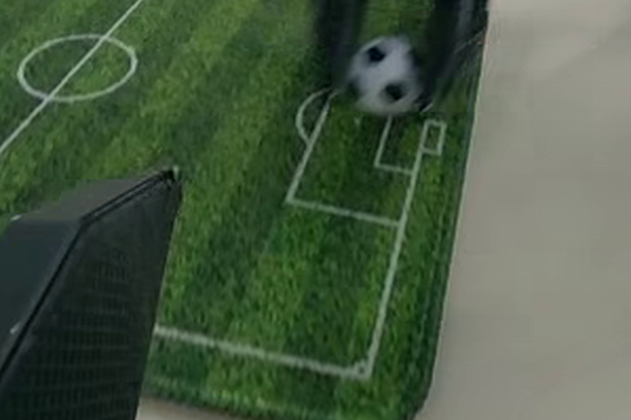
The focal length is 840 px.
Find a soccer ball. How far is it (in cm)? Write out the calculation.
Pixel: (383, 77)
Edges: (385, 36), (385, 115)
Size in the image = 115 - 36 = 79 px
True size ≈ 2.2 cm
Distance = focal length × true size / size in the image = 840 × 2.2 / 79 = 23.4 cm
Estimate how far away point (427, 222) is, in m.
0.213
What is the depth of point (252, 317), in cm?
18.2
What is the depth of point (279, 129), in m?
0.236
